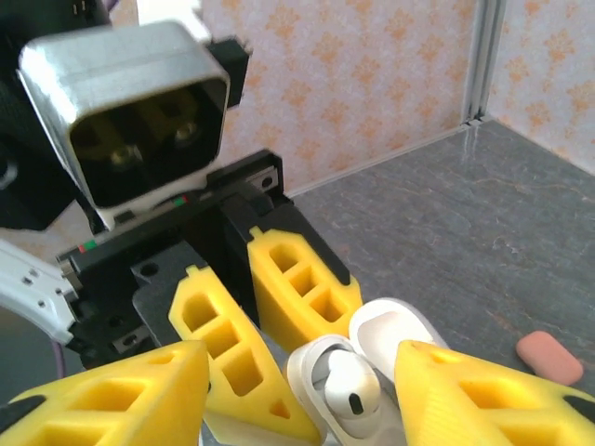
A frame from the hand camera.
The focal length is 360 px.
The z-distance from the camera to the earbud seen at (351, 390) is 9.4cm.
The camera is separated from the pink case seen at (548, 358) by 39.5cm.
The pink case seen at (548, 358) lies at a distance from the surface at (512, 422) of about 43.0cm.
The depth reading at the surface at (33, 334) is 56.9cm.
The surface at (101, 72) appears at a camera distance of 8.1cm.
